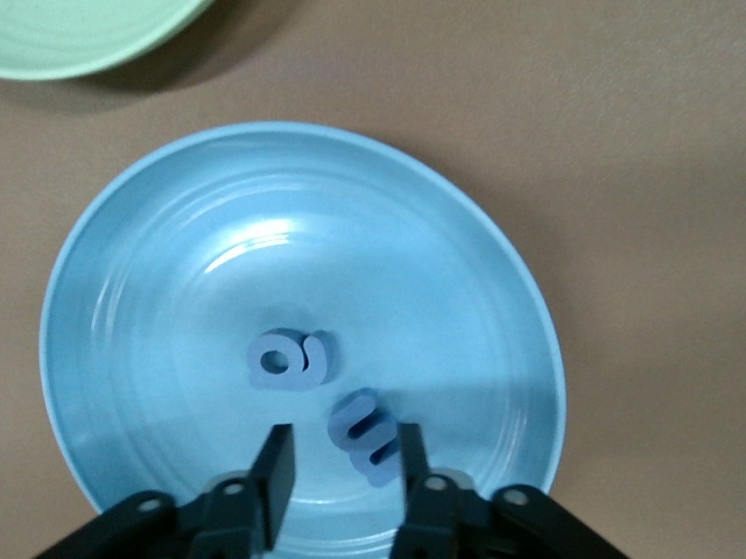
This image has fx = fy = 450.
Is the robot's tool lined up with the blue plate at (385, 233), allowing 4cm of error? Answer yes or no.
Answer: No.
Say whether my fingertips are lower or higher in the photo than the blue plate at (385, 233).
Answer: Lower.
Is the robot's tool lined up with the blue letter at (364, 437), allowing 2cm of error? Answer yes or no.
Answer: Yes.
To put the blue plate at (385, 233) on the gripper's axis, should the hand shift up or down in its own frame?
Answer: Up.
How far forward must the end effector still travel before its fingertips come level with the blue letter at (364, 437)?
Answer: 2cm.
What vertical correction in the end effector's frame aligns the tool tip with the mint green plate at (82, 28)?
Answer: 15cm up.
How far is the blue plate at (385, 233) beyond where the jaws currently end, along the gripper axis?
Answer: 2cm.
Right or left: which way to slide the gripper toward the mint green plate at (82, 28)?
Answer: Left.
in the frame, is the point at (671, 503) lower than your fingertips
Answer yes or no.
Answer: Yes.
